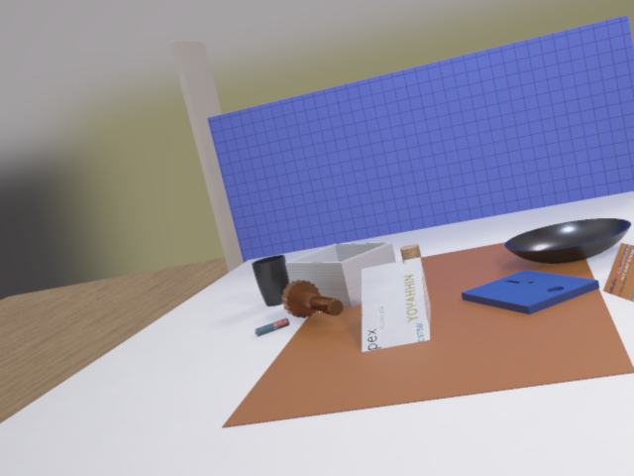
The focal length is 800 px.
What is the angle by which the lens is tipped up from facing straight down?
81°.

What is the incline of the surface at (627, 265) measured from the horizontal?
57°.

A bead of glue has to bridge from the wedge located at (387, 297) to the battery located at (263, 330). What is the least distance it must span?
10.9 centimetres.

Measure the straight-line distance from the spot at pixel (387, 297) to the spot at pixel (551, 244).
29.9 centimetres.

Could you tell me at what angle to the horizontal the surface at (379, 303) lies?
23°.

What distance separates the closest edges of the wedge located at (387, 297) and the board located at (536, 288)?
3.8 centimetres.

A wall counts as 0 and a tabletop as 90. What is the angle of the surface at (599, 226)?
45°.

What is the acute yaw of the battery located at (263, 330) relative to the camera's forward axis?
65°.

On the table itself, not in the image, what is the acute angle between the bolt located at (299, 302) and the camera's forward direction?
25°.

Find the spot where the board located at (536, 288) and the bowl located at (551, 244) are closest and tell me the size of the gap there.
2.2 centimetres.

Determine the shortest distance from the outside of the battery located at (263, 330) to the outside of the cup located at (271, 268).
11.8 centimetres.

